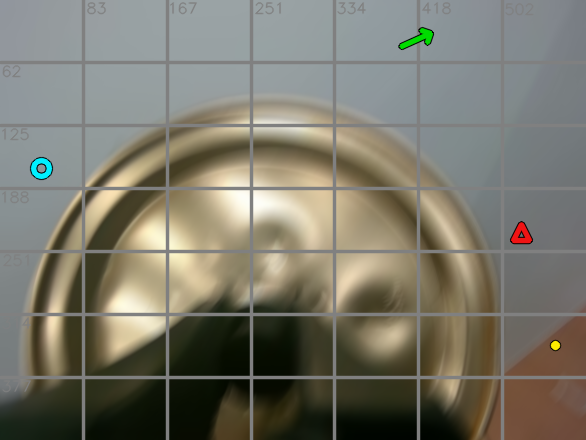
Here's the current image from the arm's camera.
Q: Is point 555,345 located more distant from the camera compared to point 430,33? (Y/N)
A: Y
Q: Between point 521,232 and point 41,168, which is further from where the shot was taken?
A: point 521,232
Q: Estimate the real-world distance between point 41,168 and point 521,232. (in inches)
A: about 21.1 inches
